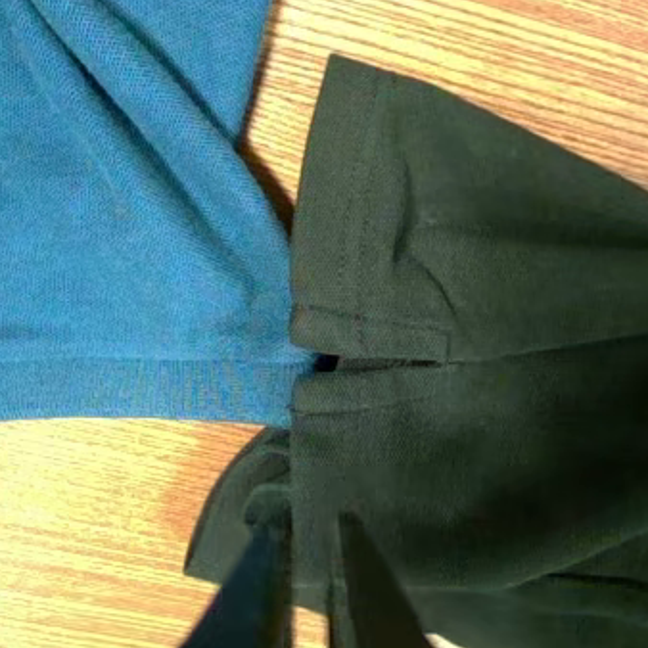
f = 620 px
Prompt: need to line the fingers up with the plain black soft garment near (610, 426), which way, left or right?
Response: right

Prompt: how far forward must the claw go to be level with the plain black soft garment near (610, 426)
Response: 0.089 metres

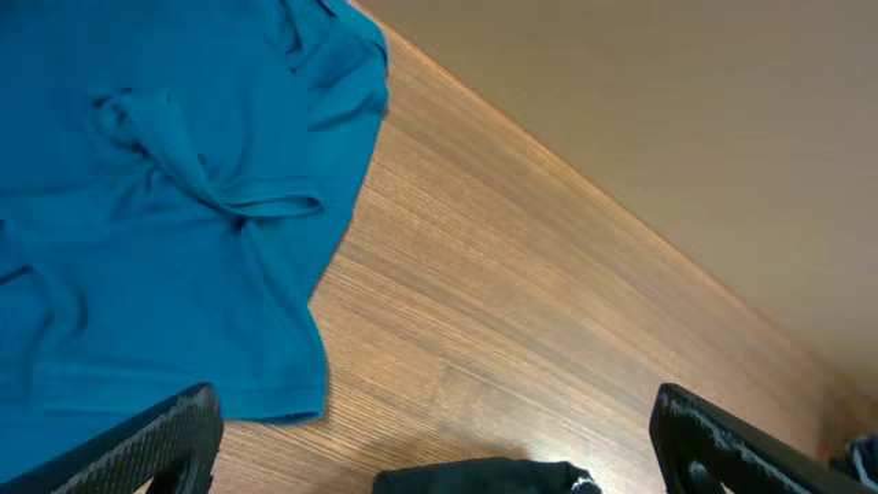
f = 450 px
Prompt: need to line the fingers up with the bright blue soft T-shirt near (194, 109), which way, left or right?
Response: left

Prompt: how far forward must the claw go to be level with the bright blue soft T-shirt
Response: 0.256 metres

